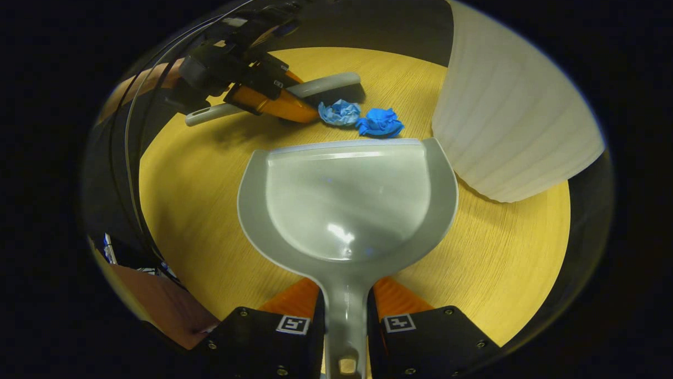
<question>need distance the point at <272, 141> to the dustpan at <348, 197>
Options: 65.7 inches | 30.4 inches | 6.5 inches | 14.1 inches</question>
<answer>6.5 inches</answer>
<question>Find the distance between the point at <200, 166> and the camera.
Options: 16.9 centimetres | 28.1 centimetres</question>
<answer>28.1 centimetres</answer>
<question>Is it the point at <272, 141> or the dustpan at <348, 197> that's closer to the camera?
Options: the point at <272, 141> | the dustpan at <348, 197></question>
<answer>the dustpan at <348, 197></answer>
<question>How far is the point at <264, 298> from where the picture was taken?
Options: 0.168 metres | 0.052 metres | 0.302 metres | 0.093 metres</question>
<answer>0.168 metres</answer>
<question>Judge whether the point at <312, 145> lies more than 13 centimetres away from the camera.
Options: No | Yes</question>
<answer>Yes</answer>
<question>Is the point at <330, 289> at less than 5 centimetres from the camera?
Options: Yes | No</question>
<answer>No</answer>
